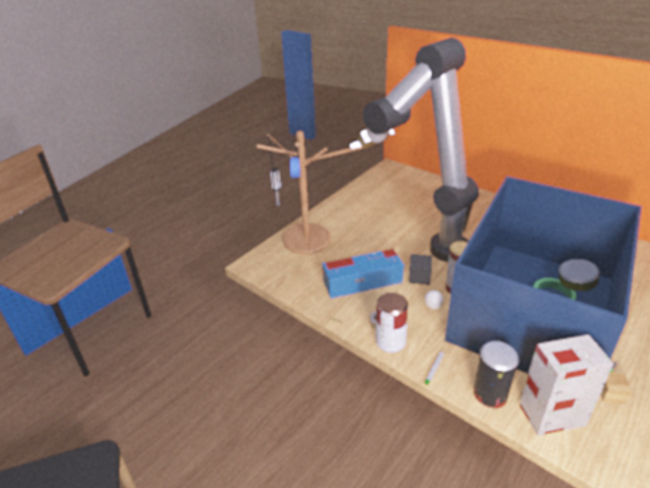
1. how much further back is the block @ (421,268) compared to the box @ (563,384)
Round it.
The block @ (421,268) is 0.4 m farther back.
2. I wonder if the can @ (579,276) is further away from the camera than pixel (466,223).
No.
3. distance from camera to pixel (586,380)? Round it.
Looks like 0.9 m.
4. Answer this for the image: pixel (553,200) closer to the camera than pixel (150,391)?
Yes.
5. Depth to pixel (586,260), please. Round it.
About 1.3 m from the camera.
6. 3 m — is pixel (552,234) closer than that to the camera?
Yes.
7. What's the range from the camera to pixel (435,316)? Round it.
The camera is 1.2 m from pixel (435,316).
